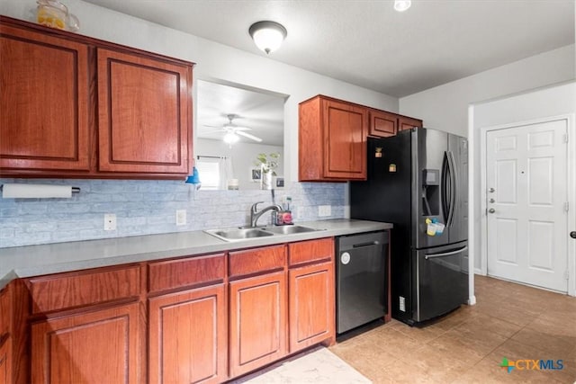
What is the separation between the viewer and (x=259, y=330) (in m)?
1.82

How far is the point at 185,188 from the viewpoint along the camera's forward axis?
7.18 ft

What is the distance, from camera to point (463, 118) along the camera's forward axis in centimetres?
308

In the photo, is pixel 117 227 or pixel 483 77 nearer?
pixel 117 227

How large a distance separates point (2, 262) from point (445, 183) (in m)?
3.16

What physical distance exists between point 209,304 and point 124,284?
1.56 feet

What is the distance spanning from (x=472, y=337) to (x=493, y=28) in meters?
2.53

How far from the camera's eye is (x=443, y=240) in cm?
262

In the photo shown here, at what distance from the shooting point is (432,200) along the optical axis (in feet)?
8.45

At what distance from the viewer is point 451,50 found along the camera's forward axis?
255 cm

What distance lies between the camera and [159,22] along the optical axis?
2094 millimetres

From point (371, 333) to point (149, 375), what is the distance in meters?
1.77

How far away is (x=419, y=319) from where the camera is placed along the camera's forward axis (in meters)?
2.44

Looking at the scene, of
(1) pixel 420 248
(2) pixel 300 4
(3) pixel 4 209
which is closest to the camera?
(3) pixel 4 209

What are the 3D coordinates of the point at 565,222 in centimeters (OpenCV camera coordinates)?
(319, 35, 316)

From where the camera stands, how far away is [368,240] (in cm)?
239

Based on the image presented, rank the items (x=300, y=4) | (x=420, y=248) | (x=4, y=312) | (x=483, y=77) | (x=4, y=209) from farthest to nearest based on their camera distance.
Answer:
(x=483, y=77) > (x=420, y=248) > (x=300, y=4) > (x=4, y=209) > (x=4, y=312)

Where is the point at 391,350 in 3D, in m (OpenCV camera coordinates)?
(0.81, 1.24, 2.15)

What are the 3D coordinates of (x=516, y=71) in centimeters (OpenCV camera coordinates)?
(227, -120, 274)

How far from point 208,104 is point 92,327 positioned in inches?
131

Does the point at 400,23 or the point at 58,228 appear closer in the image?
the point at 58,228

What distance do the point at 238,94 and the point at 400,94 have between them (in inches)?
84.8

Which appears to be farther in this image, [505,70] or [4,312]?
[505,70]
